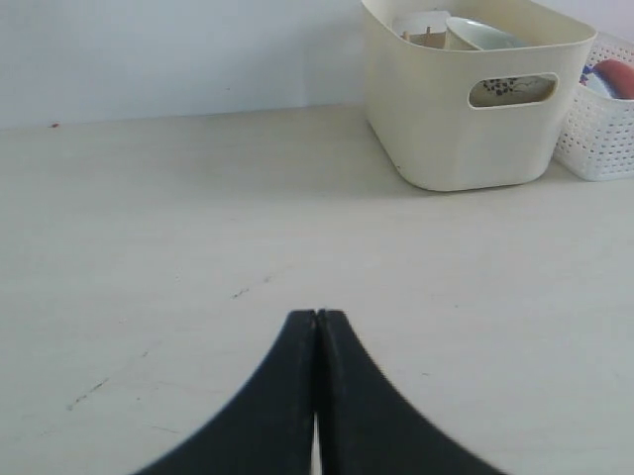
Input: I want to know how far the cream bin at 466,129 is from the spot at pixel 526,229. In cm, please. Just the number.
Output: 10.4
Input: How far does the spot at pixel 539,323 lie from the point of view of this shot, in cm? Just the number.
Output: 34.7
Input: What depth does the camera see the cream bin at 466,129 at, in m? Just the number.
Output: 0.440
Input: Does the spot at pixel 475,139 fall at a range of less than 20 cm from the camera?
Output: no
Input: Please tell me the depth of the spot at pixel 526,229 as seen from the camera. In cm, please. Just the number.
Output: 43.8
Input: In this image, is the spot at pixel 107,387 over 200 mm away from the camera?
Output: yes
